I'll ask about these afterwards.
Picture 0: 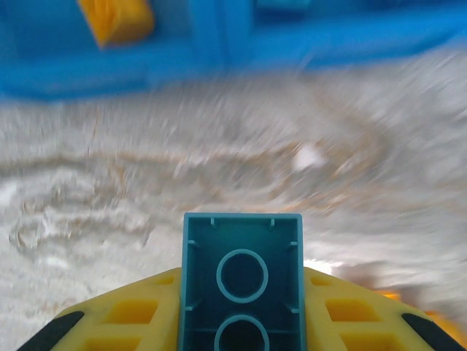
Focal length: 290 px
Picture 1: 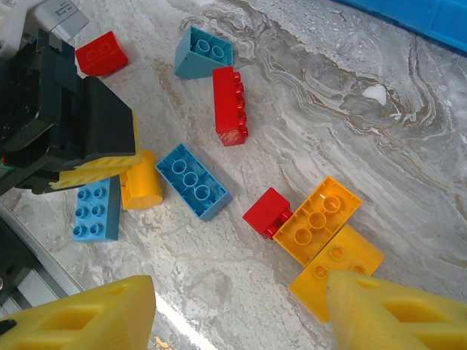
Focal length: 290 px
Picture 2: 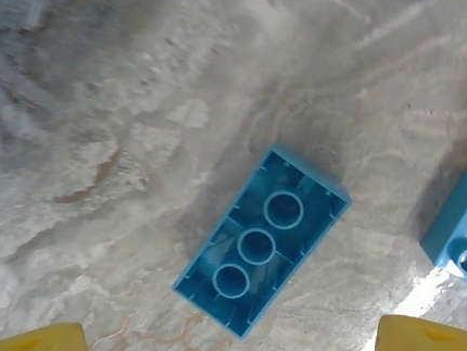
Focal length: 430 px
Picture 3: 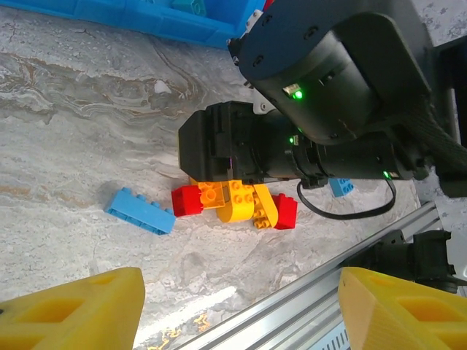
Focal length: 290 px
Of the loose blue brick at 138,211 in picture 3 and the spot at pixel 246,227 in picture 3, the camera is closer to the loose blue brick at 138,211 in picture 3.
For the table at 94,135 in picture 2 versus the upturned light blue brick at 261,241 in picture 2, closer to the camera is the upturned light blue brick.
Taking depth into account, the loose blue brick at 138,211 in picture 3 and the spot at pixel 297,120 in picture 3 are 19.2cm apart.
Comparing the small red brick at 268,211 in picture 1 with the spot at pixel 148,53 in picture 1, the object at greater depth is the spot at pixel 148,53 in picture 1.
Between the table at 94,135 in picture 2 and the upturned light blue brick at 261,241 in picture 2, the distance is 8.1cm.
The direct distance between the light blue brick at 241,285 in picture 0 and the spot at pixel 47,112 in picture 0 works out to 19.3cm.
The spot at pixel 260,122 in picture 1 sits 27.2cm from the camera.
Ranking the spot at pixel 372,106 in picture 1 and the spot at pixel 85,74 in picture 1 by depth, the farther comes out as the spot at pixel 85,74 in picture 1.
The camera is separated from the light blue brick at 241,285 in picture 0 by 8.0cm.
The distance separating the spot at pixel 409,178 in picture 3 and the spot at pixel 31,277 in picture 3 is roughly 30.0cm.
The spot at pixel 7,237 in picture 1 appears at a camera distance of 27.8cm.
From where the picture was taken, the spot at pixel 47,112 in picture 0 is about 19.8cm away.
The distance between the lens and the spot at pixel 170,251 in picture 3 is 31.6cm.
